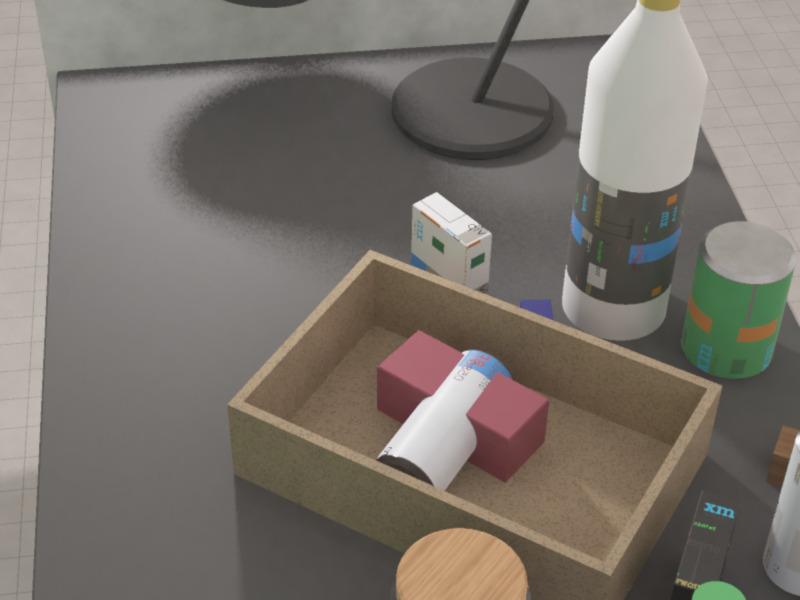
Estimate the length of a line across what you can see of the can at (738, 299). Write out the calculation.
Actual size ≈ 7.3 cm
Edges: (691, 288), (783, 311)
Apparent size = √((783 − 691)² + (311 − 288)²) = 95 px
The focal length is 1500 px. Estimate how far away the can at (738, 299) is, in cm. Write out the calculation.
Depth = focal length × actual size ÷ apparent size = 1500 × 7.3 ÷ 95 = 115.3 cm
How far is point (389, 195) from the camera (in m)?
1.383
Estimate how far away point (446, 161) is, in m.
1.422
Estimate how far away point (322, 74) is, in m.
1.528
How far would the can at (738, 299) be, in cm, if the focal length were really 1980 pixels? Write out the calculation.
Depth = focal length × actual size ÷ apparent size = 1980 × 7.3 ÷ 95 = 152.1 cm
